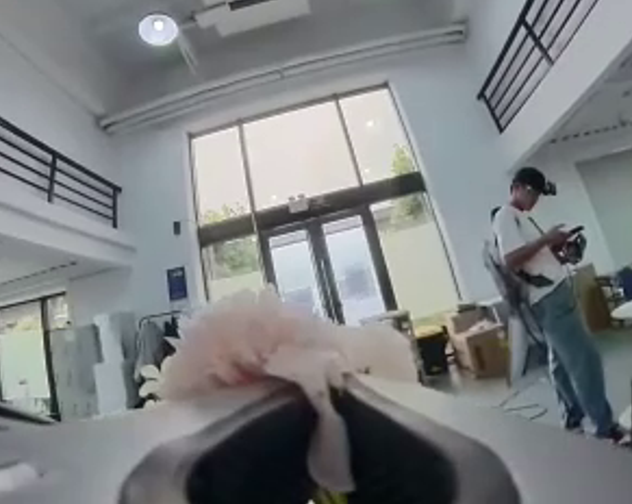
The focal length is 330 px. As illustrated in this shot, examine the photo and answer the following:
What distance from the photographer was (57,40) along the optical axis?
3670 millimetres

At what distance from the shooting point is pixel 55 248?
3.597 metres

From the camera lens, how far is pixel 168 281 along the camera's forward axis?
4.799m

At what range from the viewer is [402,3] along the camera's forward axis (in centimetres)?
472.0

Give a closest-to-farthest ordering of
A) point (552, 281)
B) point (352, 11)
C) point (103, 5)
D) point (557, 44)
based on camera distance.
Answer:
point (552, 281) → point (557, 44) → point (103, 5) → point (352, 11)

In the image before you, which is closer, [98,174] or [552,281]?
[552,281]

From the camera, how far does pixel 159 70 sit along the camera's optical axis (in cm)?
530.7

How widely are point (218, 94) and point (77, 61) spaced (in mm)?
2431

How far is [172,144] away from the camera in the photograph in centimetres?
516.4

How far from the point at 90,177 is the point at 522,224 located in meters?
5.534

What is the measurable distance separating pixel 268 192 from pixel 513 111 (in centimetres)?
377.4

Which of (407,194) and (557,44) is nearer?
(557,44)

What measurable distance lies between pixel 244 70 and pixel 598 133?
5.837 metres

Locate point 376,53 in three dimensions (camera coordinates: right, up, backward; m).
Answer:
(0.950, 3.135, -4.578)

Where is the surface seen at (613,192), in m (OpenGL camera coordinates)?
(4.596, 0.810, -3.932)

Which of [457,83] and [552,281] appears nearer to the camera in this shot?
[552,281]

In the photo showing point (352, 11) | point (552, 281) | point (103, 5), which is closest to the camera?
point (552, 281)

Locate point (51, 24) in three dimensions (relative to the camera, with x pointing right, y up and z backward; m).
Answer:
(-4.063, 3.264, -3.497)

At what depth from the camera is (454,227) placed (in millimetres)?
4289

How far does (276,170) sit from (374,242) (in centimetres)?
187.8

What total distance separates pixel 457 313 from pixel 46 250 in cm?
525.0

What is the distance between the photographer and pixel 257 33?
186.58 inches

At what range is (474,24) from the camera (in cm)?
395.3
